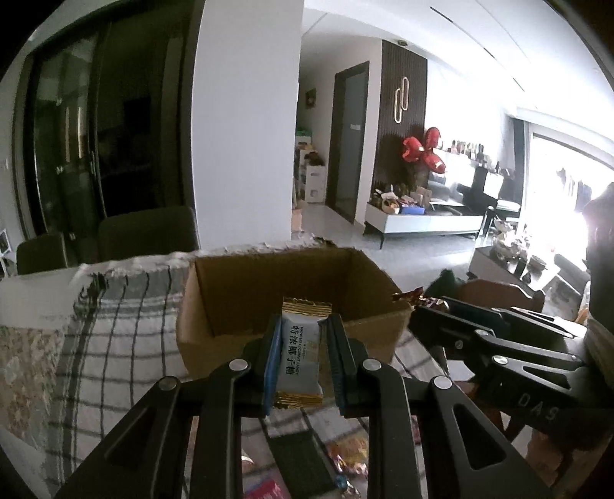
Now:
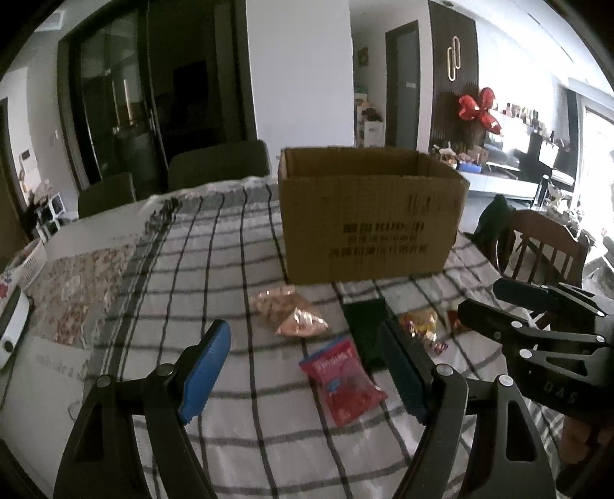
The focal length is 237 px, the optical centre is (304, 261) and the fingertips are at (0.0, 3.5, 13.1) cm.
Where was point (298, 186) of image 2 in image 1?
[201, 351]
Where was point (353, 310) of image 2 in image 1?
[277, 445]
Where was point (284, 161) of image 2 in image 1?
[196, 281]
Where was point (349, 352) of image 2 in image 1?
[275, 492]
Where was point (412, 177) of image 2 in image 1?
[340, 323]
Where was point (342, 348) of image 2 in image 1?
[268, 488]
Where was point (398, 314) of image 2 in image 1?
[326, 443]
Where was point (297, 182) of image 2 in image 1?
[200, 347]
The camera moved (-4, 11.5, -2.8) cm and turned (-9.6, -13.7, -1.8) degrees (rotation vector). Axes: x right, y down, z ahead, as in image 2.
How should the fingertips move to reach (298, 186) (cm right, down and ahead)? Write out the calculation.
Same point in image 1: (201, 351)
Lens distortion: too large to triangulate
Estimated depth ≈ 22.6 cm
Right of the camera ≈ -0.6 cm
Down from the camera ≈ -7.4 cm
Offset = (right, down, depth) - fingertips = (-0.6, -7.4, 22.6) - (0.0, 3.5, 13.1) = (-0.6, -10.9, 9.5) cm
Would the fingertips close on that exact spot? no
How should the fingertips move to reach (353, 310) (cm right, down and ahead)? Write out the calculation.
Same point in image 1: (277, 445)
Lens distortion: too large to triangulate
Estimated depth ≈ 27.3 cm
Right of the camera ≈ 5.8 cm
Down from the camera ≈ 5.8 cm
Offset = (right, down, depth) - fingertips = (5.8, 5.8, 27.3) - (0.0, 3.5, 13.1) = (5.8, 2.3, 14.2) cm
Would the fingertips close on that exact spot? no
